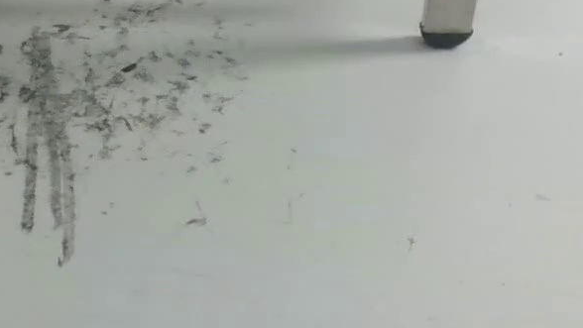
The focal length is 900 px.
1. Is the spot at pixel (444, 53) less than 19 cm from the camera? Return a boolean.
false
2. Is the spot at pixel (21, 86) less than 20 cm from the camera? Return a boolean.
false
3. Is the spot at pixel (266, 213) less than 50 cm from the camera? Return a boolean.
true
